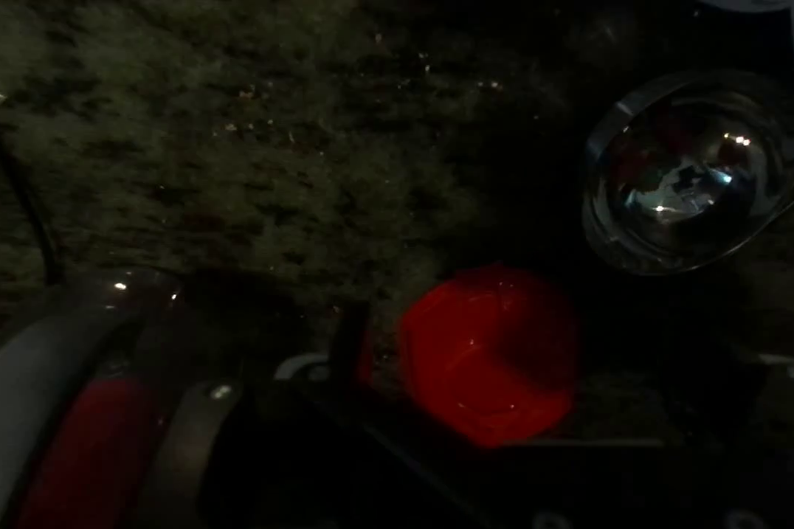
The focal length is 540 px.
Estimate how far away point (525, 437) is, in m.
0.486
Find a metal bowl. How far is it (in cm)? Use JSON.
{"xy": [695, 146], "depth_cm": 30.0}
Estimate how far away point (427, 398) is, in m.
0.446
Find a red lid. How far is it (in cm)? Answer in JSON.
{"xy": [488, 345], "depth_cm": 41.6}
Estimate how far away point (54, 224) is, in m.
0.334
